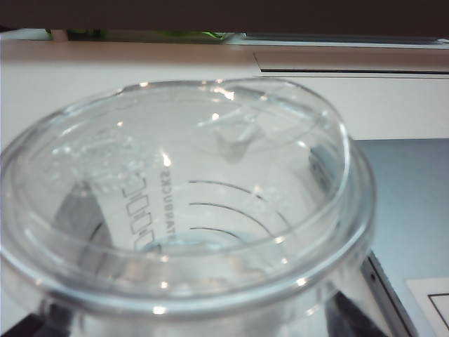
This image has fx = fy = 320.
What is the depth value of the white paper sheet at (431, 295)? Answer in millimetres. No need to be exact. It's 147 mm away.
